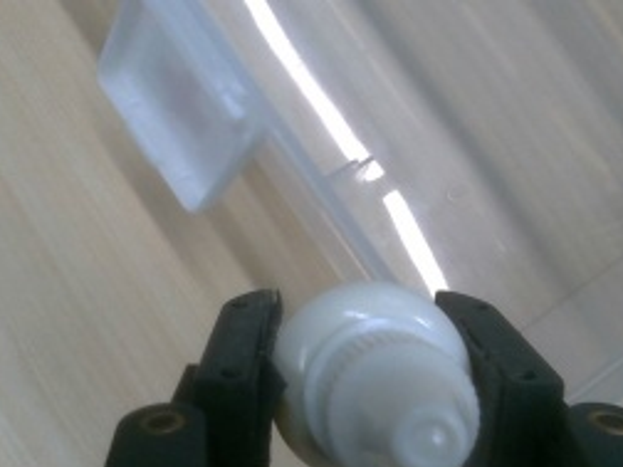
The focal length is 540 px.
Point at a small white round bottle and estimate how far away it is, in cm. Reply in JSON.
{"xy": [374, 381], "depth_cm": 7.0}
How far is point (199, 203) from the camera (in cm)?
19.5
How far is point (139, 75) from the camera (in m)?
0.20
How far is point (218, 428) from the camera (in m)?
0.07
